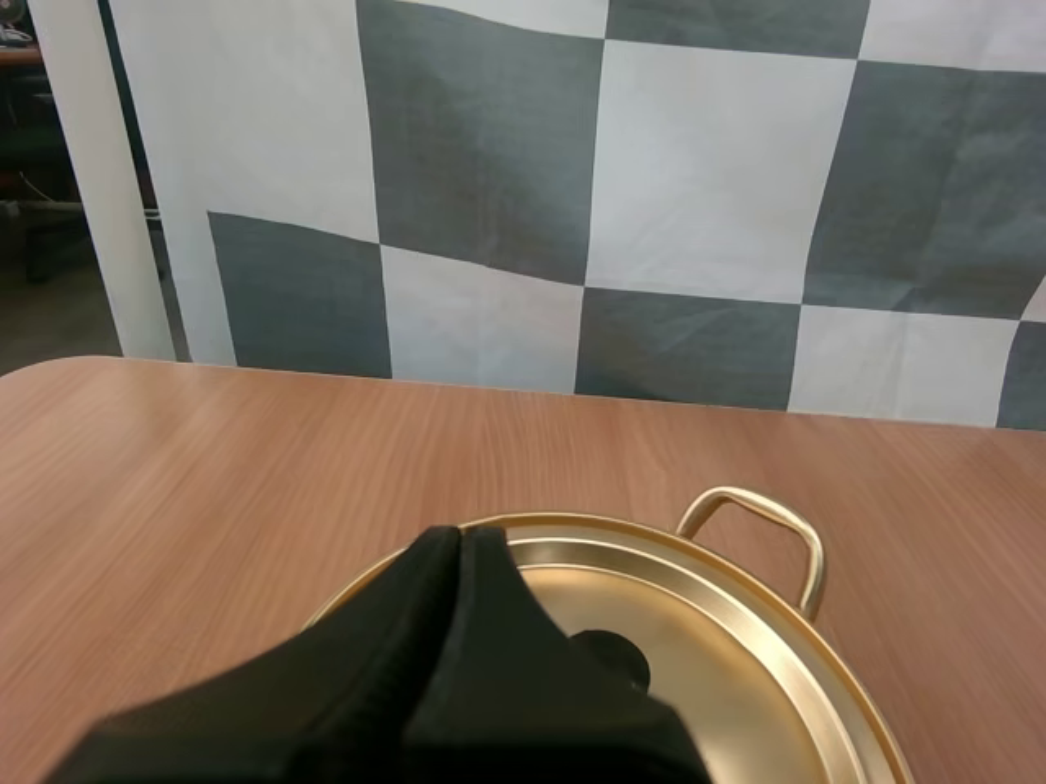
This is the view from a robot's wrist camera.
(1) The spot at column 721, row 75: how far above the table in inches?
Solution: 8.4in
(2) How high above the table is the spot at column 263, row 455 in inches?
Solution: 0.0in
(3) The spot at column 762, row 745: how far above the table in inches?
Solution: 2.2in
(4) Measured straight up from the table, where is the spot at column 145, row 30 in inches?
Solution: 8.4in
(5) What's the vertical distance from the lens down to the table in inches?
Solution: 9.2in
